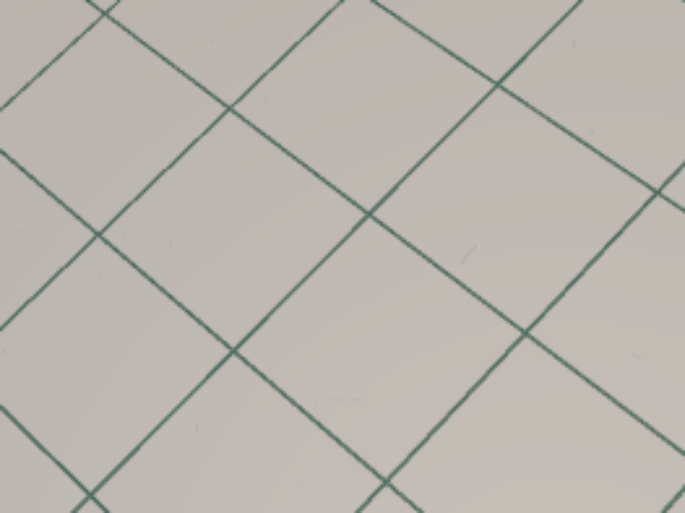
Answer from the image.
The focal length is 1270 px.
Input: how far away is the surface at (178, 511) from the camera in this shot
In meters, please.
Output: 0.333
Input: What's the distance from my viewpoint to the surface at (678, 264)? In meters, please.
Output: 0.358
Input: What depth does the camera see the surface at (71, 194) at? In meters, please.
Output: 0.377
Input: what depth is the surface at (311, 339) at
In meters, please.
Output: 0.353
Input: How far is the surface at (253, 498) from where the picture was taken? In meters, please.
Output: 0.334
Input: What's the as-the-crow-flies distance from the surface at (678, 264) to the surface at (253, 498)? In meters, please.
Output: 0.131
